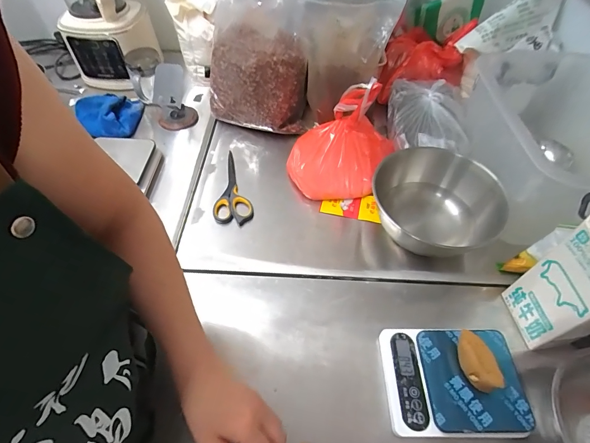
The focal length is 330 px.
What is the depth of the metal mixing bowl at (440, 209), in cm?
57.8
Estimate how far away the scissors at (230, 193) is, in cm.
67.6
